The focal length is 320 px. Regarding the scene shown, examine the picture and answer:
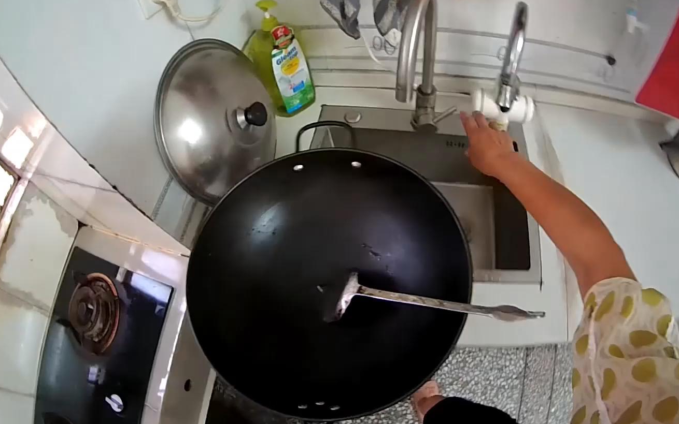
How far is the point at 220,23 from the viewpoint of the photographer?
53.7 centimetres

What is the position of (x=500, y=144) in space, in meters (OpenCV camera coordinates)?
(0.245, -0.095, 0.433)

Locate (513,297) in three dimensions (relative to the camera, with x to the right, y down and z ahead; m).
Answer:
(0.311, 0.165, 0.502)

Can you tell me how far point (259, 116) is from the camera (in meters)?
0.53

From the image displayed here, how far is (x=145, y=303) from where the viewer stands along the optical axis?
0.57 m

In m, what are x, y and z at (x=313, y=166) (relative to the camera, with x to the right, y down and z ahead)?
(-0.040, -0.069, 0.480)

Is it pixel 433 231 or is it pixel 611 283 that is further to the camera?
pixel 433 231

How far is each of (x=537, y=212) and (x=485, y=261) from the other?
1.575ft

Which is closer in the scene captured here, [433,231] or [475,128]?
[433,231]

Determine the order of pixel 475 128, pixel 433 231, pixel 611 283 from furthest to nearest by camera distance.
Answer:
pixel 475 128
pixel 433 231
pixel 611 283

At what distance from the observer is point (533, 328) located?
0.47m

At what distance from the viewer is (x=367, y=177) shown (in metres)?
0.46

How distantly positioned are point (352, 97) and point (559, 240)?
61.5cm

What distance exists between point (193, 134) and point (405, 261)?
390 mm

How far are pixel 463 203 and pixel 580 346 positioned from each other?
0.65 metres

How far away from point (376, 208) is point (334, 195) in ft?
0.22

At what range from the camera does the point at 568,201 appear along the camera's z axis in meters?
0.31

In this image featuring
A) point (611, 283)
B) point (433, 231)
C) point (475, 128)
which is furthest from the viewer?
point (475, 128)

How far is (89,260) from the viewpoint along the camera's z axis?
99.6 cm

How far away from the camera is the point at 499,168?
409 millimetres

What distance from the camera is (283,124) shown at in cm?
75.1

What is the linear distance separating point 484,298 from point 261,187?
0.43m
